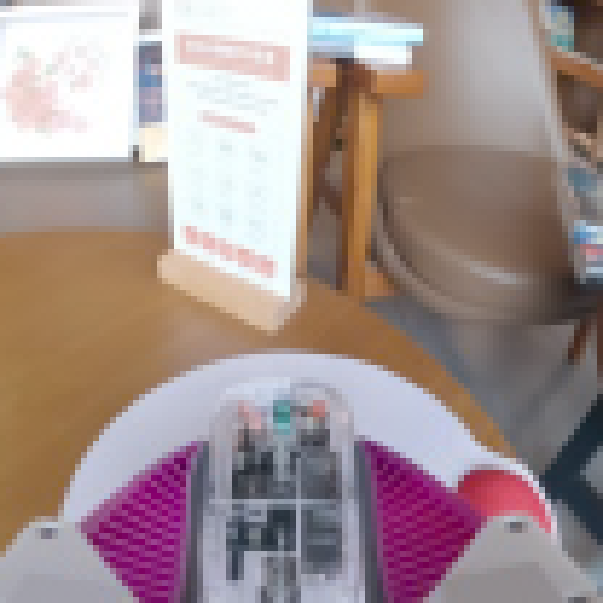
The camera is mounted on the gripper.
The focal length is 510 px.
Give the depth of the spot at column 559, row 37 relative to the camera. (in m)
2.37

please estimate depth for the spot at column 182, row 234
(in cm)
37

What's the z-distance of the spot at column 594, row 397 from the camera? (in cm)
110

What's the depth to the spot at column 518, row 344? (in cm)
124

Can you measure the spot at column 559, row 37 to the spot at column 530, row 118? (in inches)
81

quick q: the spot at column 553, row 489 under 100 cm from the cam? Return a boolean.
True

